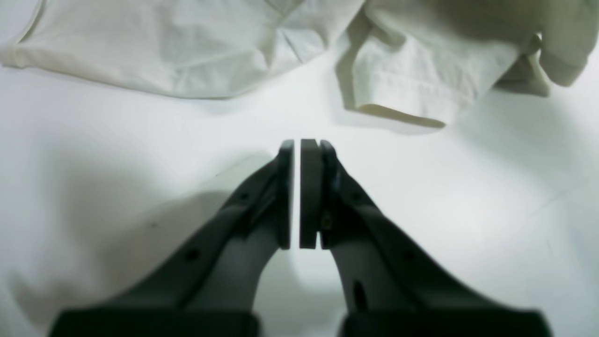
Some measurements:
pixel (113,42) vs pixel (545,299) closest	pixel (545,299)
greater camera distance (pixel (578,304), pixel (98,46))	pixel (98,46)
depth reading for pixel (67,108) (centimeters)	15
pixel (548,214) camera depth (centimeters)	16
